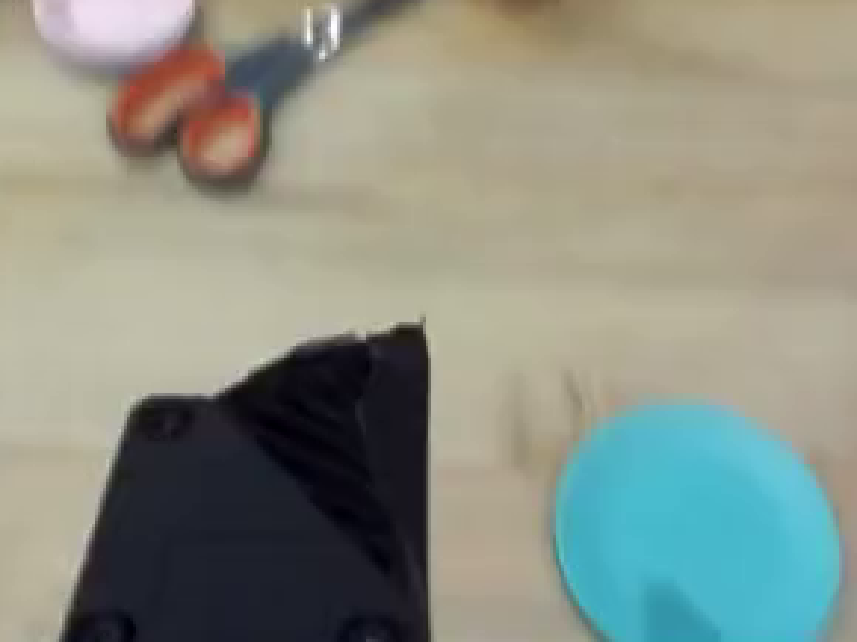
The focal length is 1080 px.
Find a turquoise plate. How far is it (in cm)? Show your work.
Position in the image: (701, 528)
Endpoints: (551, 525), (837, 525)
Span in the image = 837 − 551 = 286 px
True span ≈ 11.6 cm
Distance = focal length × true span / span in the image = 1080 × 11.6 / 286 = 43.8 cm
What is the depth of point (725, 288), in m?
0.49
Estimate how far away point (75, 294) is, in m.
0.47
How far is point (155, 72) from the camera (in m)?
0.52
